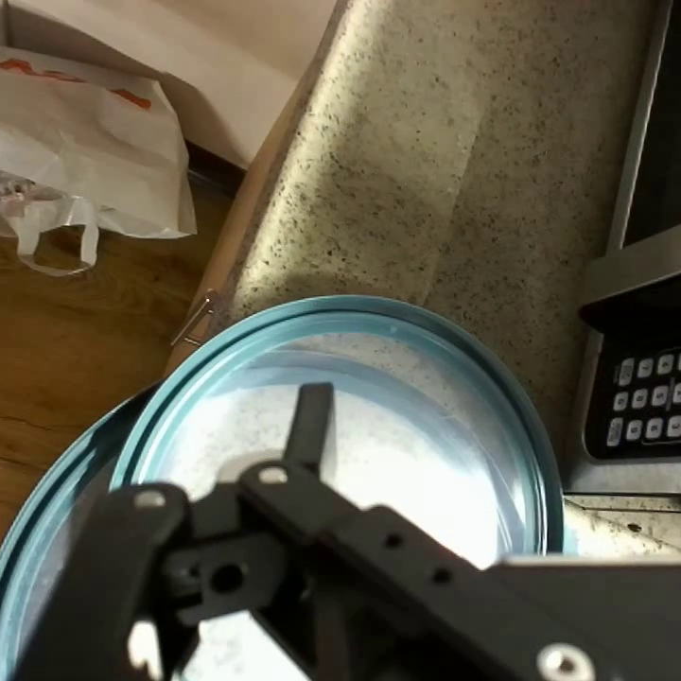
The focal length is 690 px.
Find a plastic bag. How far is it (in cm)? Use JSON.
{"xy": [34, 143], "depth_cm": 88.1}
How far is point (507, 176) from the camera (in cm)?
50.6
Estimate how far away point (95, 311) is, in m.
1.162
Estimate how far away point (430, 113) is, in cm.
48.6
